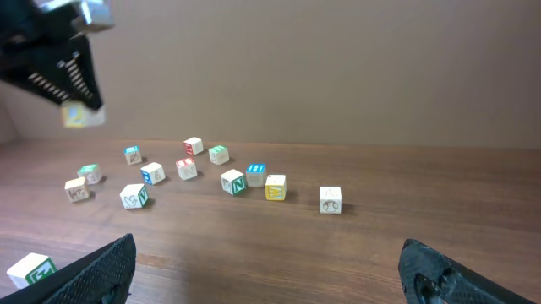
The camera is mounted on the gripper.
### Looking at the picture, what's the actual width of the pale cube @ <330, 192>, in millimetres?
30 millimetres

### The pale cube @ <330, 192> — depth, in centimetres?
39.8 centimetres

